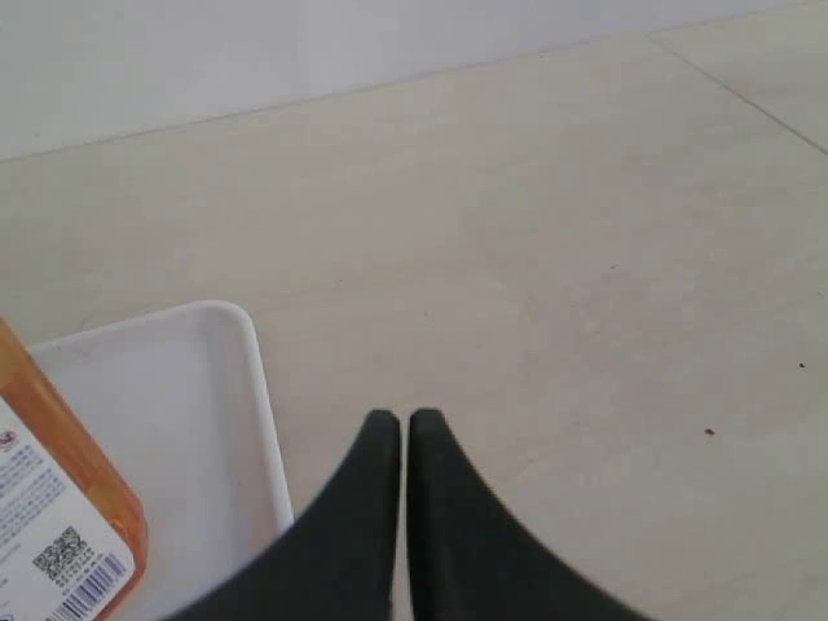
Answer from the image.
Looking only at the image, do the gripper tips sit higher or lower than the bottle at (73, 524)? higher
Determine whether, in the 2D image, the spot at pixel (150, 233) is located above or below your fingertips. above
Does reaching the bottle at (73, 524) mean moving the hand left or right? left
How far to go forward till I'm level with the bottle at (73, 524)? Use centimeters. 7.2 cm
